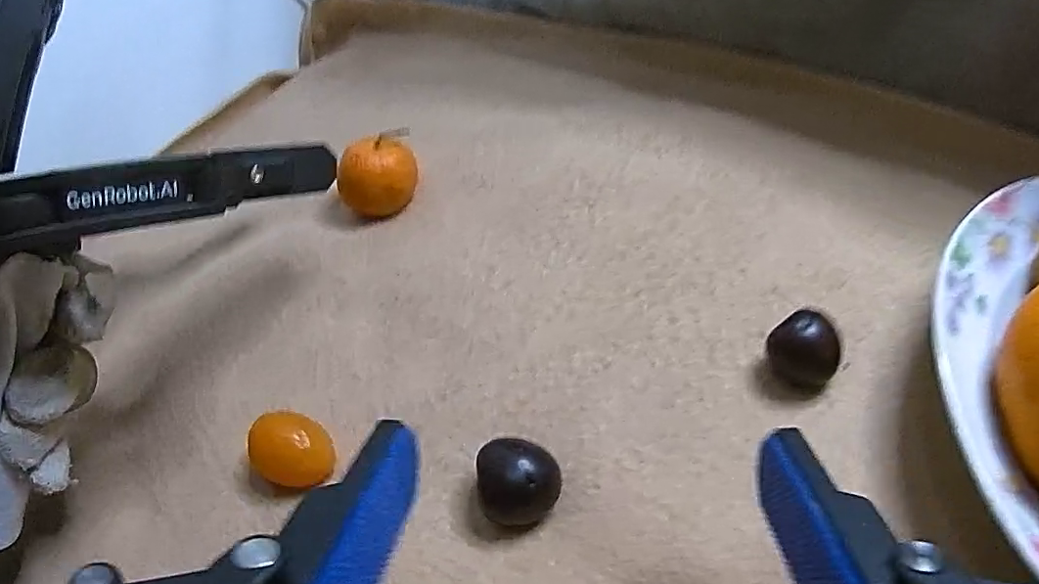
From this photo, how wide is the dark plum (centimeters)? The true width of the dark plum is 2.2 centimeters.
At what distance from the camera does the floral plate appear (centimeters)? Along the camera's viewing axis, the floral plate is 16.5 centimeters out.
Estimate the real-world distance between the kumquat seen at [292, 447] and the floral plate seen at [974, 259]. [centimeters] The 3D distance between the kumquat and the floral plate comes to 22.1 centimeters.
